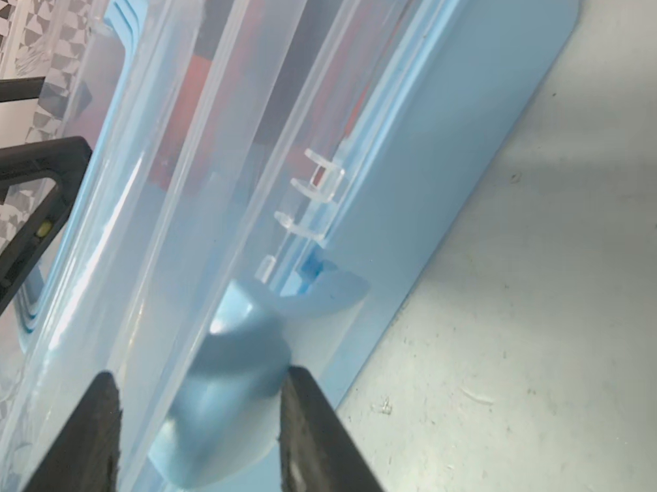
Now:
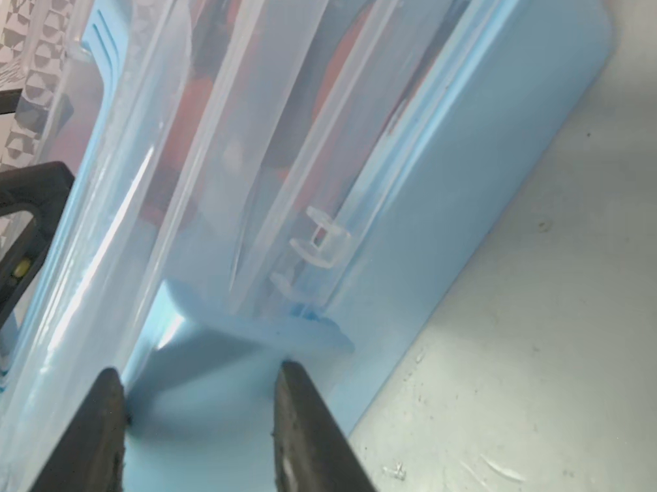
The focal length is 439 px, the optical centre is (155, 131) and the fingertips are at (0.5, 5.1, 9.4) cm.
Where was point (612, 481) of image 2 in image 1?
[569, 396]
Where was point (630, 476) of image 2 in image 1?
[583, 387]
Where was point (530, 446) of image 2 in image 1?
[500, 372]
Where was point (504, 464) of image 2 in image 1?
[477, 390]
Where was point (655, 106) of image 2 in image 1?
[611, 65]
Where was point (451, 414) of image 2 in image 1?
[432, 351]
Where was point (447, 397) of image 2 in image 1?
[429, 336]
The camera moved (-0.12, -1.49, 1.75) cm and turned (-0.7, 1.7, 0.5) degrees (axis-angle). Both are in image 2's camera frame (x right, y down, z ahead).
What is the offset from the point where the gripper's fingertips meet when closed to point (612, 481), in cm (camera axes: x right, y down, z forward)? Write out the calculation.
In image 1: (569, 396)
Lens distortion: small
Without the rotation = (569, 396) rotated by (0.7, -1.7, -0.5) degrees = (544, 378)
Parallax in y = 378 − 481 = -103 px
Pixels from centre = 378 − 131 = 247 px
Depth = (focal length × move down − pixels from centre × move ahead) ÷ parallax = (439 × (-1.49) − 247 × 1.75) ÷ (-103) = (-654.11 − 432.25) ÷ (-103) = -1086.36 ÷ (-103) = 10.5 cm
Right of the camera ≈ 11.0 cm
Down from the camera ≈ 7.8 cm
Offset = (right, down, depth) − fingertips = (11.0, 7.8, 10.5) − (0.5, 5.1, 9.4) = (10.5, 2.7, 1.1) cm
If I closed now, would that point be between the fingertips? no
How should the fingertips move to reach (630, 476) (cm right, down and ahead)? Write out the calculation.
In image 1: (583, 387)
Lens distortion: small
Without the rotation = (583, 387) rotated by (0.7, -1.7, -0.5) degrees = (558, 369)
Parallax in y = 369 − 476 = -107 px
Pixels from centre = 369 − 131 = 238 px
Depth = (focal length × move down − pixels from centre × move ahead) ÷ parallax = (439 × (-1.49) − 238 × 1.75) ÷ (-107) = (-654.11 − 416.5) ÷ (-107) = -1070.61 ÷ (-107) = 10.0 cm
Right of the camera ≈ 10.9 cm
Down from the camera ≈ 7.4 cm
Offset = (right, down, depth) − fingertips = (10.9, 7.4, 10.0) − (0.5, 5.1, 9.4) = (10.4, 2.3, 0.6) cm
If I closed now, would that point be between the fingertips? no
